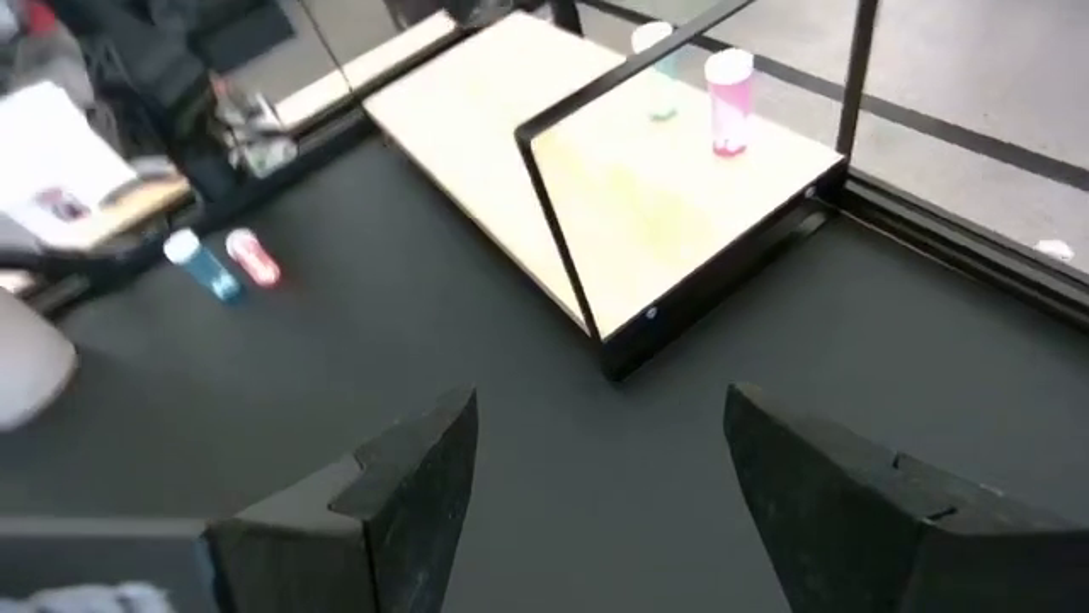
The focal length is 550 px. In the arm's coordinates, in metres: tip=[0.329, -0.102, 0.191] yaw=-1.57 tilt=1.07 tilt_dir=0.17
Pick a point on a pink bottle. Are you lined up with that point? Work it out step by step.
Pink bottle: at (727, 68)
Spot straight below the gripper: (695, 606)
Error right in the picture: about 0.072 m
Error up in the picture: about 0.265 m
Picture right, in the arm's axes = (cos(yaw), sin(yaw)) = (cos(-1.57), sin(-1.57)) = (0.001, -1.000)
Picture up, in the arm's axes = (-sin(yaw), cos(yaw)) = (1.000, 0.001)
Move = error right * picture right + error up * picture up = 0.072 * (0.001, -1.000) + 0.265 * (1.000, 0.001) = (0.265, -0.072) m
Target = tip + move = (0.329, -0.102) + (0.265, -0.072) = (0.594, -0.174) m
Distance to move = sqrt(0.265^2 + (-0.072)^2) = 0.275 m
Lined up (within 0.02 m)? 0.275 >= 0.02, so no
